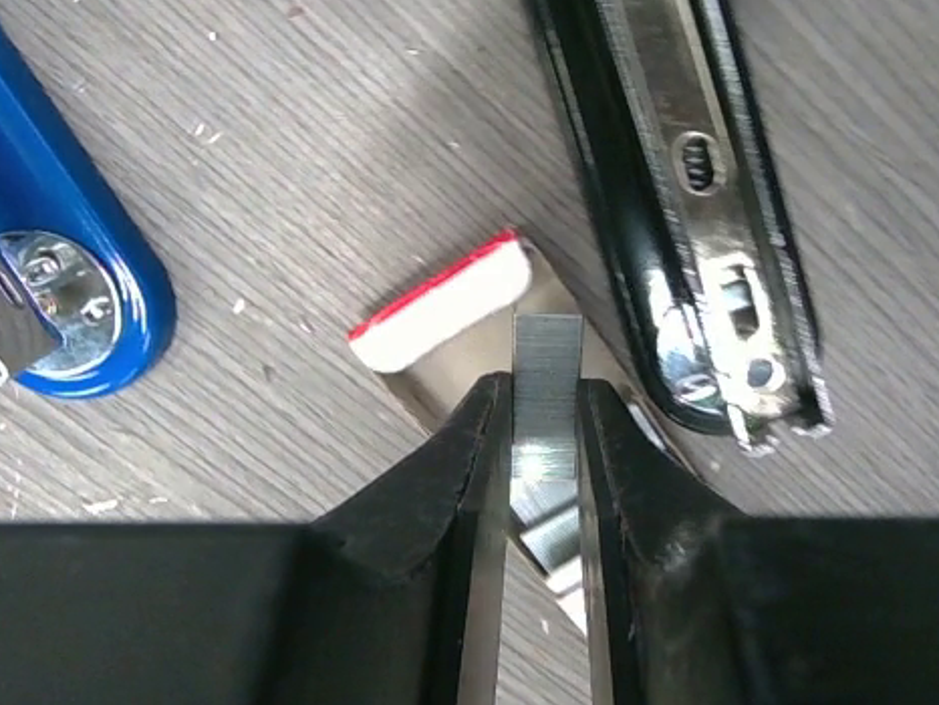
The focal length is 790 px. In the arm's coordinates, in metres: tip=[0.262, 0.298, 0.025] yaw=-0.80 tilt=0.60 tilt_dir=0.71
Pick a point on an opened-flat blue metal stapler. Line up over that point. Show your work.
Opened-flat blue metal stapler: at (45, 285)
Spot straight below the gripper: (543, 393)
Offset right in the picture: about -0.092 m
Offset up in the picture: about 0.022 m
Picture right, in the arm's axes = (cos(yaw), sin(yaw)) = (cos(-0.80), sin(-0.80)) = (0.697, -0.717)
Picture up, in the arm's axes = (-sin(yaw), cos(yaw)) = (0.717, 0.697)
Move = offset right * picture right + offset up * picture up = -0.092 * (0.697, -0.717) + 0.022 * (0.717, 0.697) = (-0.048, 0.081) m
Target = tip + move = (0.262, 0.298) + (-0.048, 0.081) = (0.214, 0.379) m
Distance to move = sqrt((-0.048)^2 + 0.081^2) = 0.094 m
Lined up already (within 0.02 m)? 0.094 >= 0.02, so no
